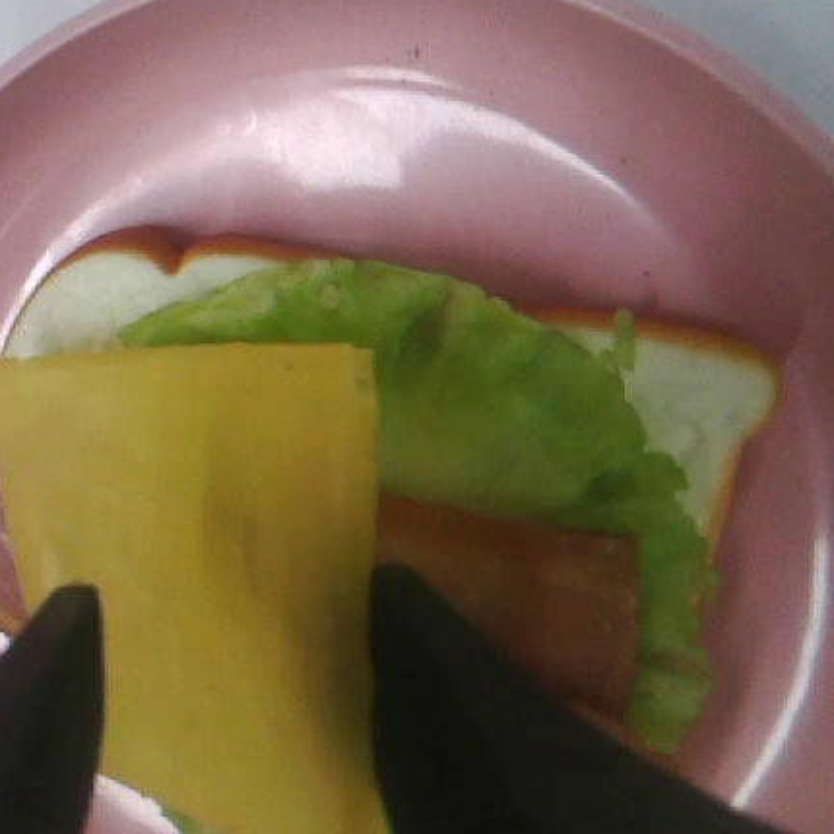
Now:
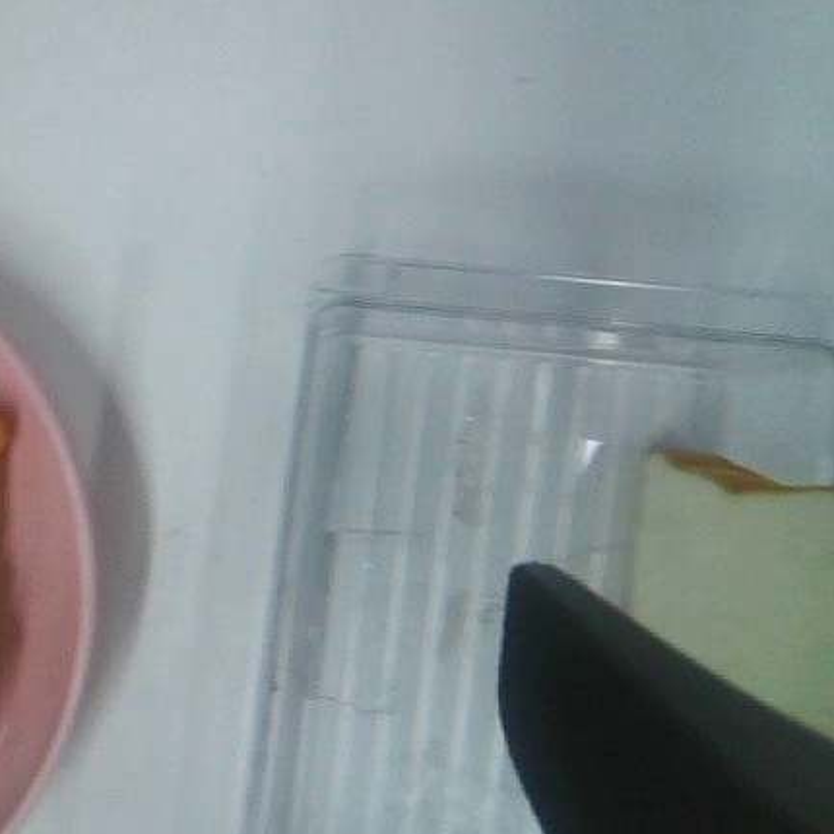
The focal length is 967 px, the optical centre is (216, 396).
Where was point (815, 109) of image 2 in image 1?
out of view
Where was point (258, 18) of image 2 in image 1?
out of view
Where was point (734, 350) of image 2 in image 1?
out of view
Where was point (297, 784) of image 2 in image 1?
out of view
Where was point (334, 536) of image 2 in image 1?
out of view
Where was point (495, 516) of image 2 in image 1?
out of view
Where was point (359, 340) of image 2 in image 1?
out of view
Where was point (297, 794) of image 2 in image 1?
out of view
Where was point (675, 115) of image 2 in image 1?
out of view
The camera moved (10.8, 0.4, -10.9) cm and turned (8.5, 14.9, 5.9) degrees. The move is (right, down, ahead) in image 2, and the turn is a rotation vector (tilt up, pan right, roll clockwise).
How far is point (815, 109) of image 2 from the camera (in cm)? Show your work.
Same point in image 1: out of view, so can't triangulate
Depth ≈ 27.9 cm
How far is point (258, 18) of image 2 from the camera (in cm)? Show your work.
Same point in image 1: out of view, so can't triangulate
Depth ≈ 28.7 cm
